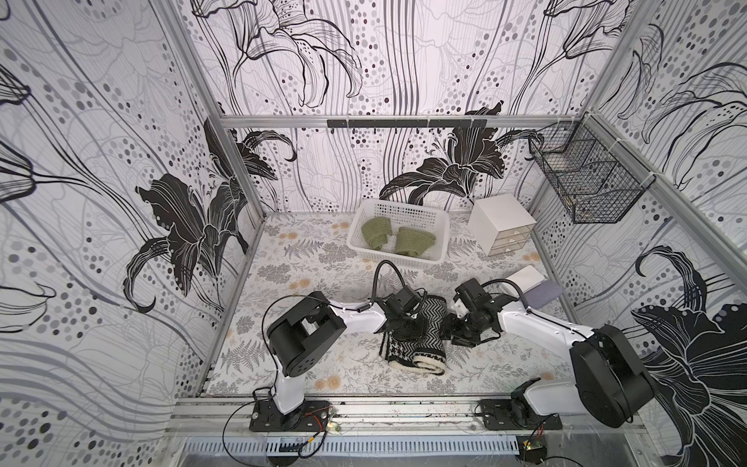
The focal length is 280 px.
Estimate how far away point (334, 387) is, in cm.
80.1
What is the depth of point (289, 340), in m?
0.496
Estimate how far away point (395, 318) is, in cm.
70.0
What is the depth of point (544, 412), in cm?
60.4
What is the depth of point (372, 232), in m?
1.075
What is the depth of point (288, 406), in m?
0.620
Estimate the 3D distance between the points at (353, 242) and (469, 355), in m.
0.531
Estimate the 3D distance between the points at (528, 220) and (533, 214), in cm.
25.8
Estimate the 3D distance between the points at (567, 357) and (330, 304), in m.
0.418
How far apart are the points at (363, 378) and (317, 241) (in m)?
0.543
